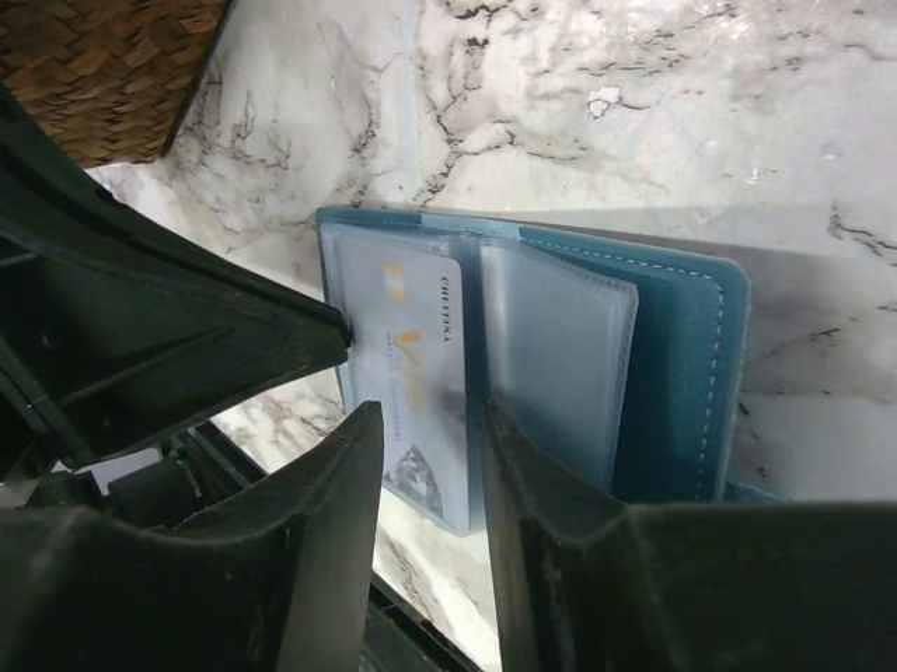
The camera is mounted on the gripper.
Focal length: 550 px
After turning this image 90 degrees to the right, is the brown woven basket at pixel 104,70 in the top or bottom half?
top
If the brown woven basket at pixel 104,70 slid sideways at a constant speed, which way, right or left, would get it out of the photo sooner?
left
Which direction, right or left, would a camera pan that heads toward the blue card holder at pixel 680,402?
right
